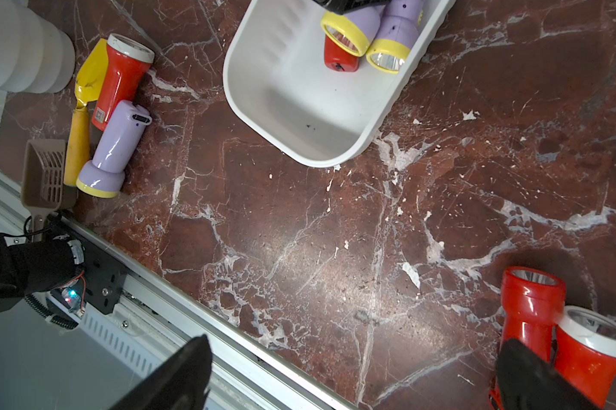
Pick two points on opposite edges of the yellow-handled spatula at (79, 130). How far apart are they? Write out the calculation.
Physical size: about 19.4 cm
Edge pixels: (69, 185), (98, 42)
Size in pixels = sqrt((98 - 69)^2 + (185 - 42)^2) = 146 px
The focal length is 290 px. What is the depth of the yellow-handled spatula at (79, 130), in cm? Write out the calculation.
Distance from the camera = focal length * physical size / size in pixels = 290 * 19.4 / 146 = 38.5 cm
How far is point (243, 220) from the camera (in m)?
0.355
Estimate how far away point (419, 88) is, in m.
0.297
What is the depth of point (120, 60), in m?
0.360
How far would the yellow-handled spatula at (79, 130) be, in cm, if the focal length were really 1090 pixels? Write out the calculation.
Distance from the camera = focal length * physical size / size in pixels = 1090 * 19.4 / 146 = 144.8 cm
